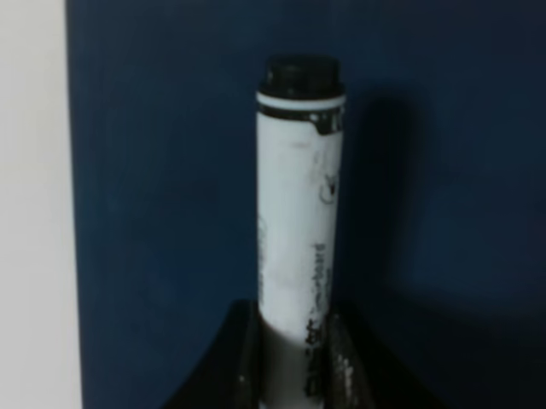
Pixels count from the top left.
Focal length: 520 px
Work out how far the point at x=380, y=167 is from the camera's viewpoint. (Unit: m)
Maybe 0.126 meters.

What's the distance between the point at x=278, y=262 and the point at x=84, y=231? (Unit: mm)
I get 80 millimeters.

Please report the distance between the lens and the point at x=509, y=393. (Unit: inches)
Looks like 5.6 inches.

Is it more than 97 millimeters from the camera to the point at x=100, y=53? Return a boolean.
True

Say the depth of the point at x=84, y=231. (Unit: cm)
The depth is 15.3 centimeters.

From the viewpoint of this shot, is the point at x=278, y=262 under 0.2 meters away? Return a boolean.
True

